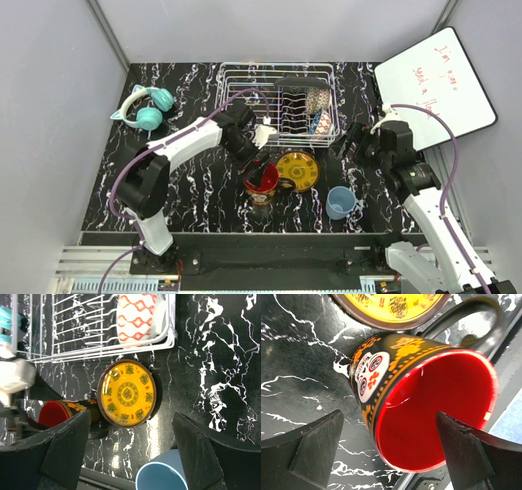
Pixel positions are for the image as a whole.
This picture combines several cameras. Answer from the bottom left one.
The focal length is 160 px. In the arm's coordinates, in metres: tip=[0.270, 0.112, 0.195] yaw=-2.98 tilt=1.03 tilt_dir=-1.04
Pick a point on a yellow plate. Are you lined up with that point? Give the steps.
Yellow plate: at (127, 393)
Where the gripper would land if lowered straight down: (180, 408)
Offset right in the image ≈ -0.113 m
Offset up in the image ≈ 0.032 m
Image right, in the arm's axes = (cos(yaw), sin(yaw)) = (cos(-2.98), sin(-2.98)) = (-0.987, -0.161)
Image up, in the arm's axes = (-sin(yaw), cos(yaw)) = (0.161, -0.987)
Move = offset right × image right + offset up × image up = -0.113 × (-0.987, -0.161) + 0.032 × (0.161, -0.987) = (0.117, -0.013) m
Goal = tip + move = (0.270, 0.112) + (0.117, -0.013) = (0.387, 0.099) m
Distance to move = √(0.117² + (-0.013)²) = 0.118 m
Lined up (within 0.02 m)? 0.118 ≥ 0.02, so no
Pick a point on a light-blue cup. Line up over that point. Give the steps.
Light-blue cup: at (161, 477)
Where the gripper would land if lowered straight down: (180, 408)
Offset right in the image ≈ -0.021 m
Offset up in the image ≈ -0.116 m
Image right, in the arm's axes = (cos(yaw), sin(yaw)) = (cos(-2.98), sin(-2.98)) = (-0.987, -0.161)
Image up, in the arm's axes = (-sin(yaw), cos(yaw)) = (0.161, -0.987)
Move = offset right × image right + offset up × image up = -0.021 × (-0.987, -0.161) + (-0.116) × (0.161, -0.987) = (0.002, 0.118) m
Goal = tip + move = (0.270, 0.112) + (0.002, 0.118) = (0.272, 0.230) m
Distance to move = √(0.002² + 0.118²) = 0.118 m
Lined up before moving (within 0.02 m)? 0.118 ≥ 0.02, so no
